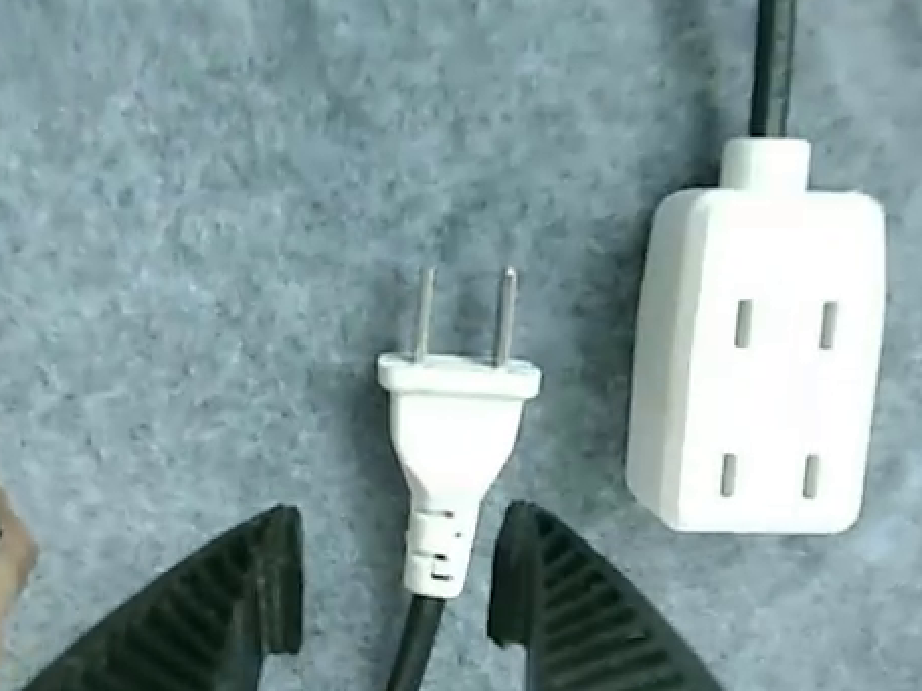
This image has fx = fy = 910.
After trading the spots of the white outlet block @ (755, 358) and the white two-prong plug, which way would the white outlet block @ (755, 358) have moved in the picture, right or left?
[1] right
[2] left
[2] left
Would the claim 'the white outlet block @ (755, 358) sits to the left of the white two-prong plug from the camera's view' be accurate?
[1] no
[2] yes
[1] no
